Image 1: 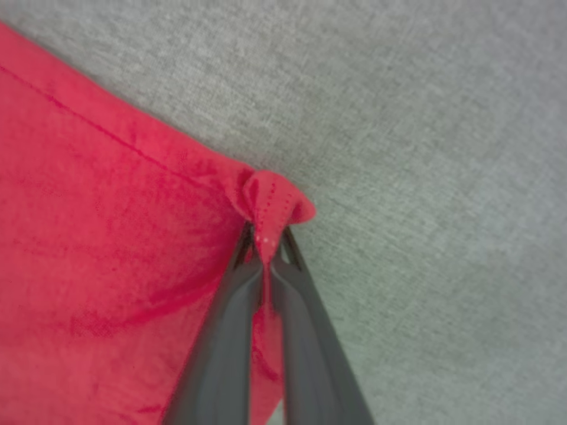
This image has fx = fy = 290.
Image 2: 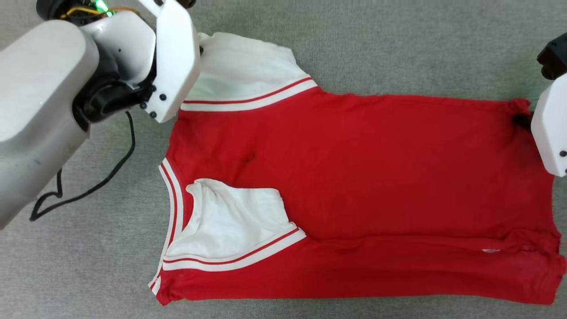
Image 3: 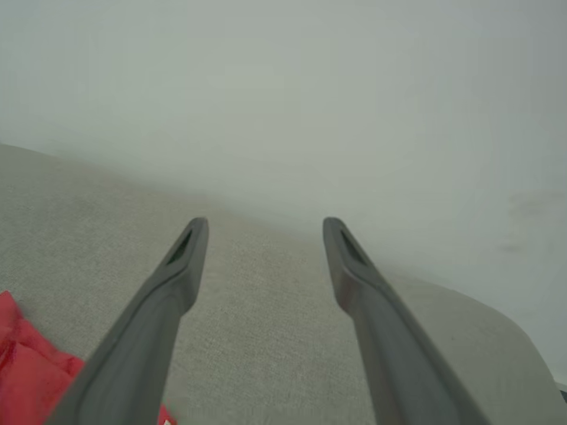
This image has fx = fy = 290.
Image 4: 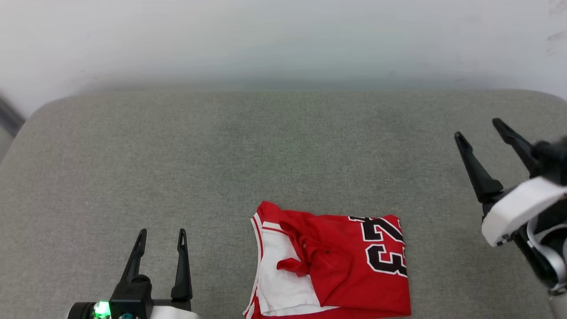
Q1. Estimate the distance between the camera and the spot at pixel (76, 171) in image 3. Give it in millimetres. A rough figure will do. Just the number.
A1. 530

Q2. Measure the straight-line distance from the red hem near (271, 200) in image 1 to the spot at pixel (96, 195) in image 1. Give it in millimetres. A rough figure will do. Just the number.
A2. 55

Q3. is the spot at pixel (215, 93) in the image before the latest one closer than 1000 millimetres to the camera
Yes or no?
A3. Yes

